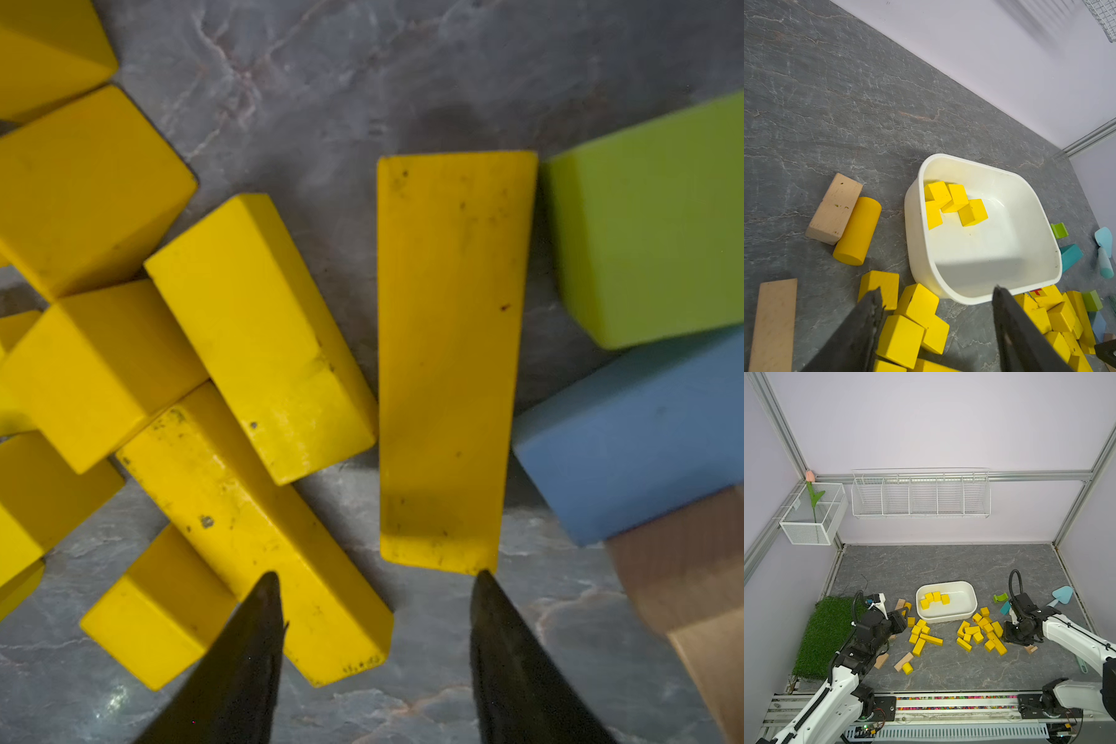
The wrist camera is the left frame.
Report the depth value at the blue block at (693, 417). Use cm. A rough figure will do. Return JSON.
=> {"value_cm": 8}
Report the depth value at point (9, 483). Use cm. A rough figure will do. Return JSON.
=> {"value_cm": 11}
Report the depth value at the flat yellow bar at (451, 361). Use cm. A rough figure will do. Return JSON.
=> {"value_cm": 9}
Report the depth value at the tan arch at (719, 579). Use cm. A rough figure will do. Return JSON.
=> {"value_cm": 8}
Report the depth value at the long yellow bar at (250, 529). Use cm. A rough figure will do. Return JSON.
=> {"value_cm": 12}
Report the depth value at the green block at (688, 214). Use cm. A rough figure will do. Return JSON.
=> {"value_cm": 6}
